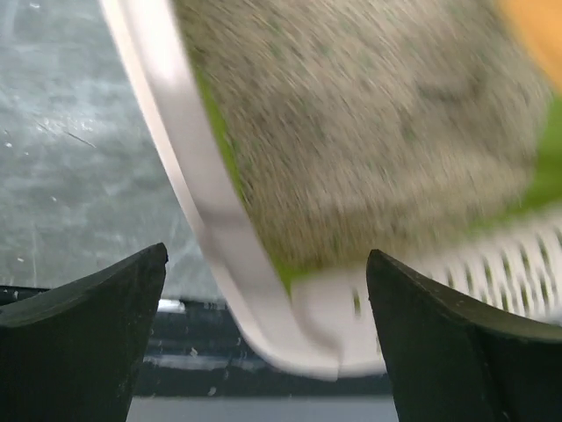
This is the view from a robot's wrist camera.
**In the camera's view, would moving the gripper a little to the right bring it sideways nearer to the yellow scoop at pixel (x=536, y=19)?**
Yes.

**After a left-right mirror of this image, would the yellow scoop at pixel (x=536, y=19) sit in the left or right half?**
Left.

